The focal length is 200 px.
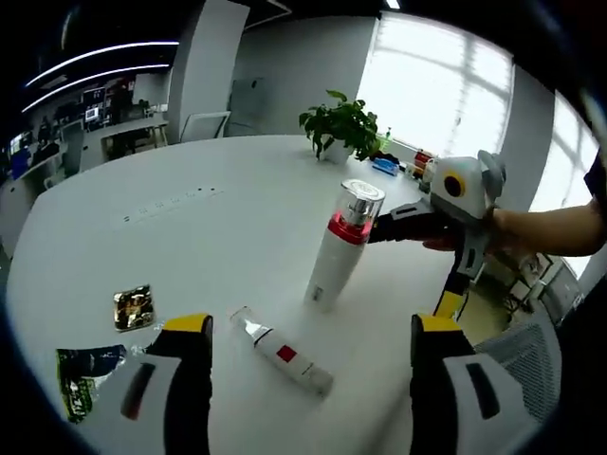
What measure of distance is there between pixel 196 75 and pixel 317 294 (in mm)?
2838

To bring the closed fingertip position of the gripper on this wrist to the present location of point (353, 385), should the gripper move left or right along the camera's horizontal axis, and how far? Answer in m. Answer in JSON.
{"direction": "right", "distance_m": 0.053}

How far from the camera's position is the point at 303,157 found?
34.30 inches

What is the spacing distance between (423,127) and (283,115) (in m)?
1.942

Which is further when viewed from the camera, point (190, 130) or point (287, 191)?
point (190, 130)

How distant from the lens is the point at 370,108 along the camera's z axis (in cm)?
202.3

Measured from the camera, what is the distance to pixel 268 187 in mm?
529

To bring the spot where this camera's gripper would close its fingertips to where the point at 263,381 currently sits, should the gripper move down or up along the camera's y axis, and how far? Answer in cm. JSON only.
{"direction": "down", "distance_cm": 10.7}

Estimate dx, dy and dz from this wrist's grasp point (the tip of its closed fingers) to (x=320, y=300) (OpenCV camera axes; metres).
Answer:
(0.018, 0.040, 0.112)

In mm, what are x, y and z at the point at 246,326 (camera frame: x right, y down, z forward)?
(-64, 103, 183)

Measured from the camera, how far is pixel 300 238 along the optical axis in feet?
1.222

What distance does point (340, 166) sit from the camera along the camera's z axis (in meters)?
0.884

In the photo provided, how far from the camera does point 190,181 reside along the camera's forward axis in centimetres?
47.2

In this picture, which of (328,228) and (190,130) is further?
(190,130)

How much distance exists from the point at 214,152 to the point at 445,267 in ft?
2.894

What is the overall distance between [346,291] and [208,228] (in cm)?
26.2

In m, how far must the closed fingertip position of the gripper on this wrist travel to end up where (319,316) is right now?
0.136

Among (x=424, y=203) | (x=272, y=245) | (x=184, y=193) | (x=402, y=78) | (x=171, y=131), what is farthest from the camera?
(x=171, y=131)

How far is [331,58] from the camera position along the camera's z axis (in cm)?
190.7

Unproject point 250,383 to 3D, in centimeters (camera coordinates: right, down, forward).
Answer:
(-5.7, 15.8, 15.1)

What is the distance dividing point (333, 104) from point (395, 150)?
0.965 m

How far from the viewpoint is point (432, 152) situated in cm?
182.3

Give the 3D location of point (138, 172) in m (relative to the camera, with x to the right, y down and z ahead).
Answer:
(-0.552, -0.178, 0.464)

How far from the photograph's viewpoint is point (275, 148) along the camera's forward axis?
3.042 feet

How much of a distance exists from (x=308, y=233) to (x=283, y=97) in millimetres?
2873

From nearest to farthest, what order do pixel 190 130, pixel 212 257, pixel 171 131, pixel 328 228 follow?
1. pixel 328 228
2. pixel 212 257
3. pixel 190 130
4. pixel 171 131

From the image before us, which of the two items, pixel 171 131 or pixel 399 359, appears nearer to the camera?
pixel 399 359
